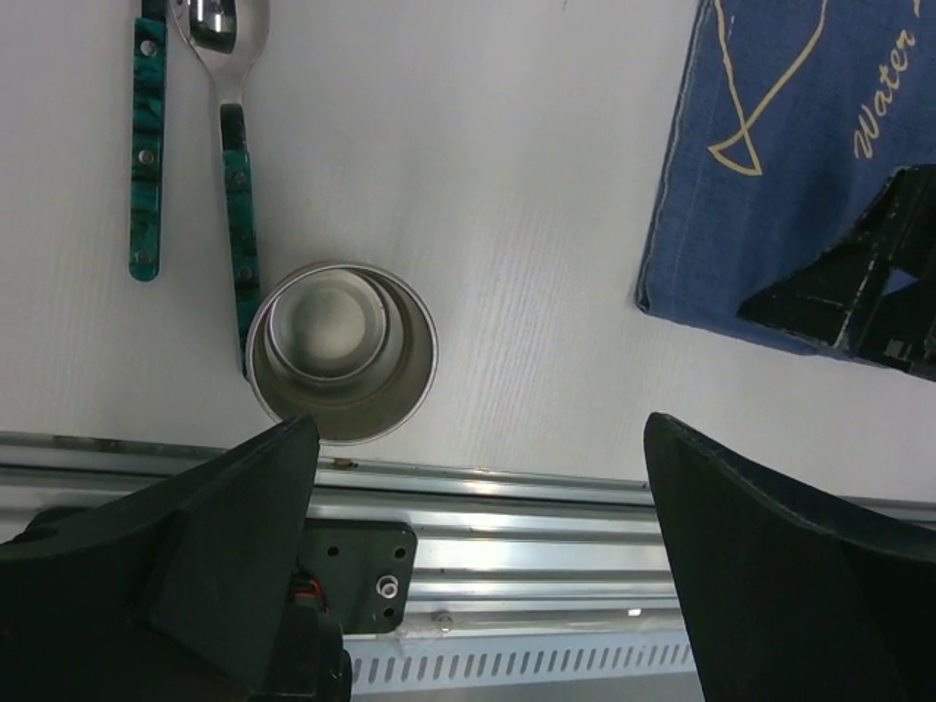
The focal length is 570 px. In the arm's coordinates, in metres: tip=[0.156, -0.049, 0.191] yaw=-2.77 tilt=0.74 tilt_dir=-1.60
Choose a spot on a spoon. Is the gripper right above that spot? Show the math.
Spoon: pixel (225, 32)
Going straight down, the gripper lands at: (371, 326)
Gap right in the picture ≈ -0.063 m
Gap up in the picture ≈ 0.137 m
Picture right, in the arm's axes = (cos(yaw), sin(yaw)) = (cos(-2.77), sin(-2.77)) = (-0.932, -0.363)
Picture up, in the arm's axes = (-sin(yaw), cos(yaw)) = (0.363, -0.932)
Move = gap right * picture right + gap up * picture up = -0.063 * (-0.932, -0.363) + 0.137 * (0.363, -0.932) = (0.108, -0.105) m
New position = tip + move = (0.156, -0.049) + (0.108, -0.105) = (0.264, -0.154) m
Distance to move = sqrt(0.108^2 + (-0.105)^2) = 0.151 m
Lined up (within 0.02 m)? 0.151 >= 0.02, so no
